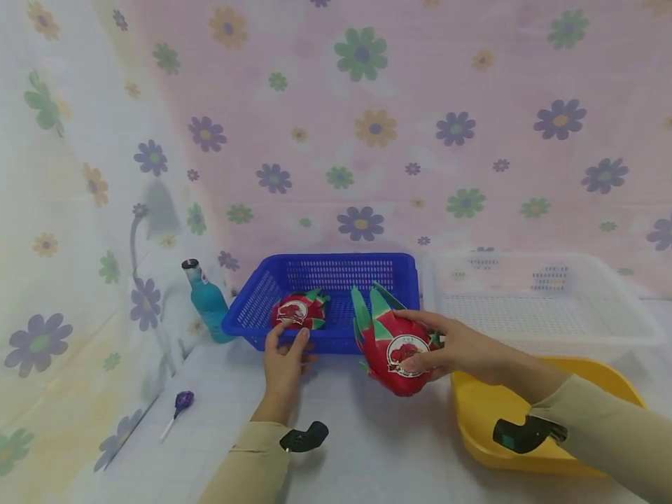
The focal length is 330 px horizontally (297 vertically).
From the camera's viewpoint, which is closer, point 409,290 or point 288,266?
point 409,290

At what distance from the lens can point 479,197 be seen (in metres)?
0.61

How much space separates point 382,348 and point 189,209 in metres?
0.47

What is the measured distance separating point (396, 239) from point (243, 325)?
0.36m

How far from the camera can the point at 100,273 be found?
1.449ft

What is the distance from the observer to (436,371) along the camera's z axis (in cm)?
43.6

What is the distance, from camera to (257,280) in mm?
711

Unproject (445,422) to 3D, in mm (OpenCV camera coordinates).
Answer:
(165, 286, 488)

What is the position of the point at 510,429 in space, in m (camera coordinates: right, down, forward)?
(0.184, 0.208, 0.335)

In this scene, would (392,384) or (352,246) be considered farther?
(352,246)

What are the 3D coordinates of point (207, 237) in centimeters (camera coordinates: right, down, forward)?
(-27.0, -3.4, 71.2)

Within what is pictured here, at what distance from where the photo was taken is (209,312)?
651 mm

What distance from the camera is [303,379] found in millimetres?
587

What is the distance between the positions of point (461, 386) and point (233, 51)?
2.173 ft

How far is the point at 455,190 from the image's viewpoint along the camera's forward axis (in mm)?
605

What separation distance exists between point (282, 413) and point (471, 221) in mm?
503

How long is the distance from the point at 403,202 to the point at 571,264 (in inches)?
15.02

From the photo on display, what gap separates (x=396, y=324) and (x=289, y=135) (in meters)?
0.40

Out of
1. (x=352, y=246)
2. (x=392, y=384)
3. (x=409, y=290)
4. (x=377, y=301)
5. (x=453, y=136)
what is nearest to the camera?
(x=392, y=384)

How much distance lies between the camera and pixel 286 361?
1.634 ft

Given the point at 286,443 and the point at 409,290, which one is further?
the point at 409,290

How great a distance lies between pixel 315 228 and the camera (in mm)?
715

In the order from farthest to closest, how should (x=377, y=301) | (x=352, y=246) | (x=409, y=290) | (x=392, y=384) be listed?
1. (x=352, y=246)
2. (x=409, y=290)
3. (x=377, y=301)
4. (x=392, y=384)
